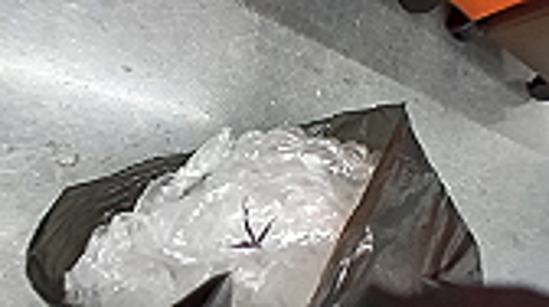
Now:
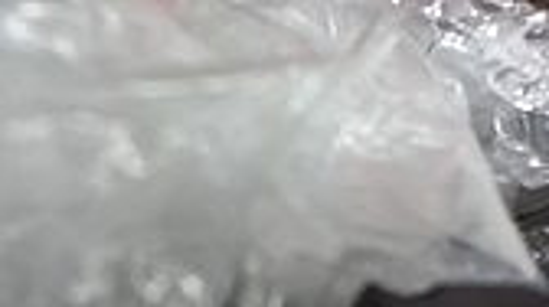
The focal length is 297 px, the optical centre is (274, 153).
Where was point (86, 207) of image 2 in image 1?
out of view
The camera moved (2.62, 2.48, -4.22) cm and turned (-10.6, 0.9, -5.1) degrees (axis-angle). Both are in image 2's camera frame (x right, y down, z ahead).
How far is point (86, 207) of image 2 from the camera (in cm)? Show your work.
Same point in image 1: out of view, so can't triangulate
Depth by eye ≈ 14.5 cm
